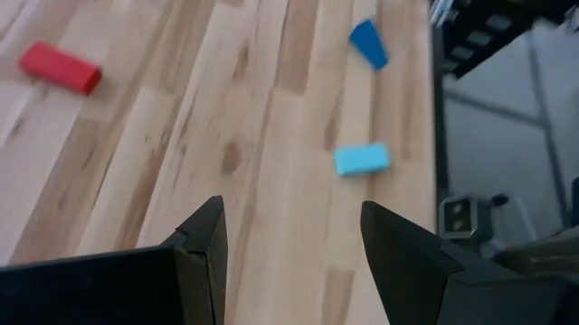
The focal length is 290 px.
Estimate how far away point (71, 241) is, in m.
0.244
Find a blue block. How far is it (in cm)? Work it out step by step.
Position in the image: (358, 159)
Edges: (335, 162), (388, 155)
Apparent size = sqrt((388 - 335)^2 + (162 - 155)^2) = 53 px
Real size ≈ 6.2 cm
Depth = focal length * real size / apparent size = 290 * 6.2 / 53 = 33.9 cm
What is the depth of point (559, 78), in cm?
193.4
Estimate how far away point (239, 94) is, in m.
0.328
